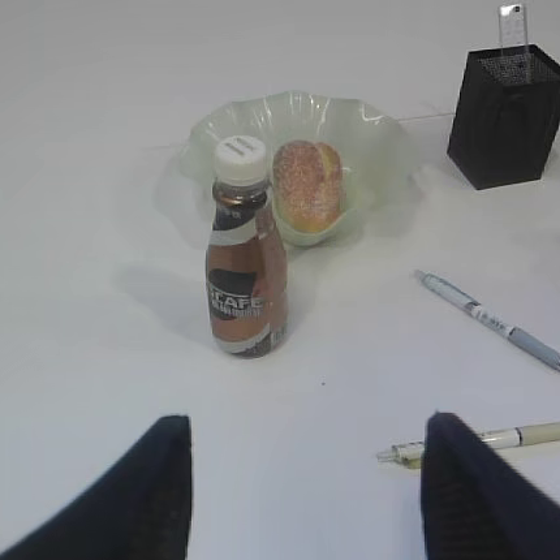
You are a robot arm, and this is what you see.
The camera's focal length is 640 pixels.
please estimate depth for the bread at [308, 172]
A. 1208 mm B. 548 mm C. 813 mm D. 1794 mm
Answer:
B
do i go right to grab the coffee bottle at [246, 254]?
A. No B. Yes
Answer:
A
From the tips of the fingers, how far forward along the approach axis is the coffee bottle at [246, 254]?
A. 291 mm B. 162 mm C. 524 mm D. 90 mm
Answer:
A
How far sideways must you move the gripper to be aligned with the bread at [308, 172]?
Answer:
5 mm right
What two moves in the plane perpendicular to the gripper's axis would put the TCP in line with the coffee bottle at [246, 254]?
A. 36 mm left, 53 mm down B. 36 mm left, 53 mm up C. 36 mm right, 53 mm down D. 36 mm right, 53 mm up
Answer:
A
